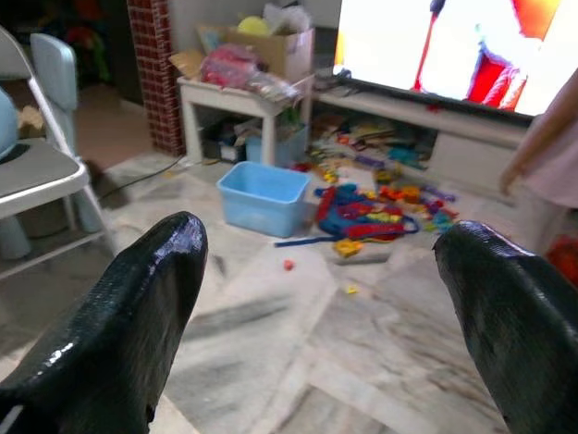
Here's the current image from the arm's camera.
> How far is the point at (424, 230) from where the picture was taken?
152.3 cm
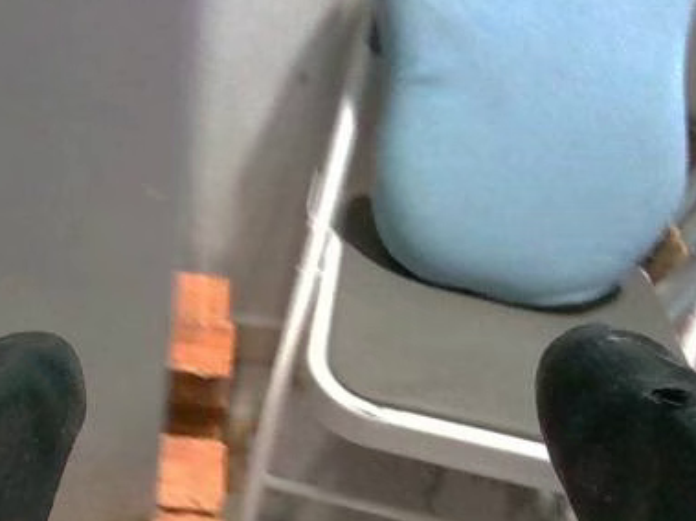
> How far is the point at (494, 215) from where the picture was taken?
75.5 cm
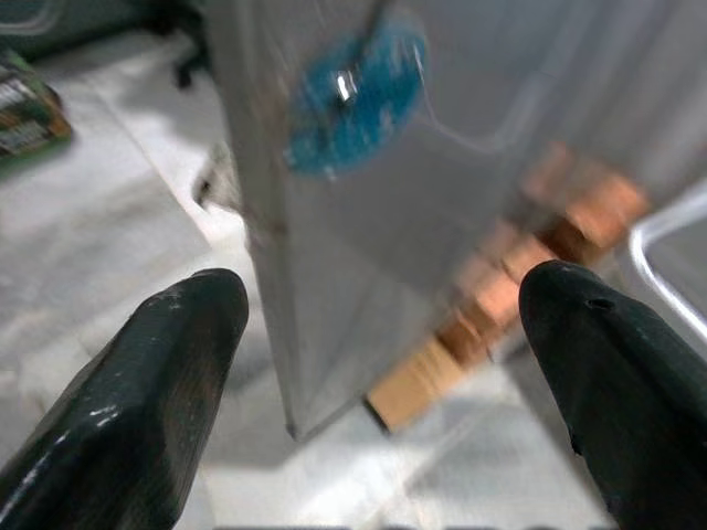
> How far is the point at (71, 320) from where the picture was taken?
90.3 cm
